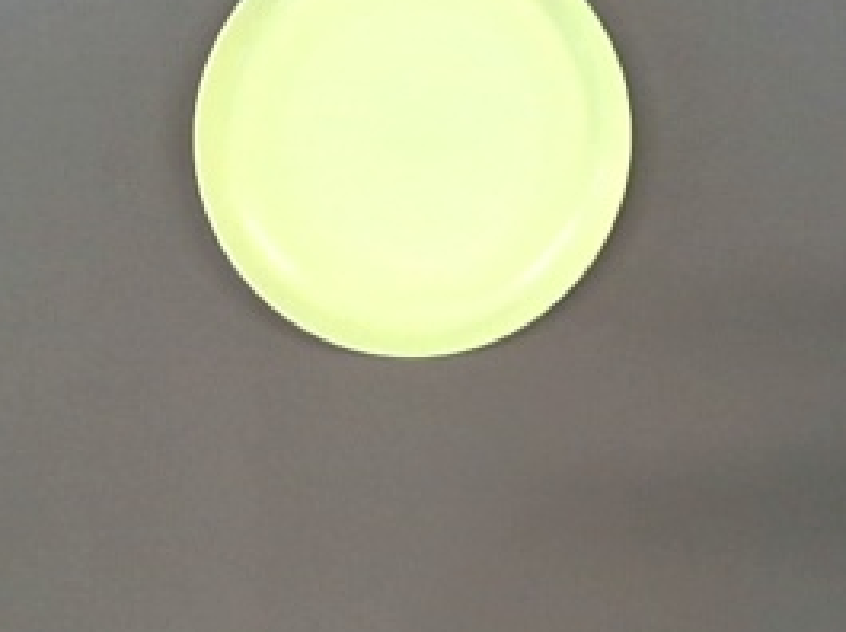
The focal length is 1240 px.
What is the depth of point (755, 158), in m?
0.533
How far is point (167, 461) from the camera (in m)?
0.577
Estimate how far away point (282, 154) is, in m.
0.533
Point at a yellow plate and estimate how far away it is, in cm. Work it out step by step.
Pixel: (410, 116)
Edges: (196, 137), (630, 137)
Span in pixels = 630 - 196 = 434 px
True span: about 18.3 cm
Distance = focal length * true span / span in pixels = 1240 * 18.3 / 434 = 52.3 cm
